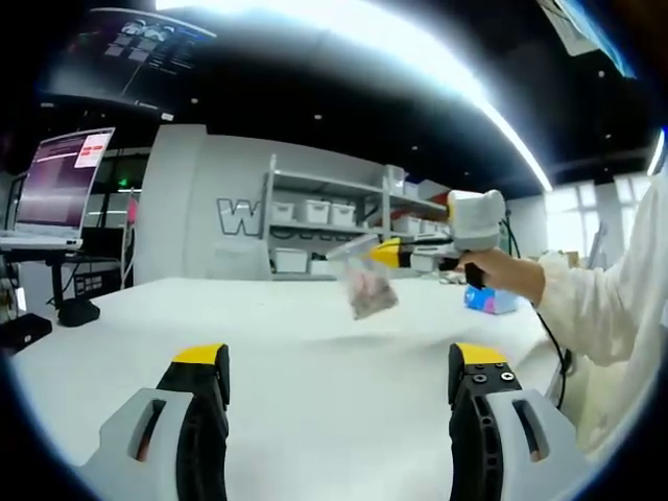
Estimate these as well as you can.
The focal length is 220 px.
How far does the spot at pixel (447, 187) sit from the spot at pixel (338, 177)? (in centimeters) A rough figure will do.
They're about 306 centimetres apart.
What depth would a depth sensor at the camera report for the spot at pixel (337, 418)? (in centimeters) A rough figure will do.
Around 14 centimetres.
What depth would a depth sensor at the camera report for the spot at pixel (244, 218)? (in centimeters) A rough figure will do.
Around 278 centimetres.
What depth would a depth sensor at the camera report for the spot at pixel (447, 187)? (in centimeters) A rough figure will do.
Close to 490 centimetres.
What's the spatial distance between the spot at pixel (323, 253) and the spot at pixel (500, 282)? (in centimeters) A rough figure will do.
I'd say 311 centimetres.
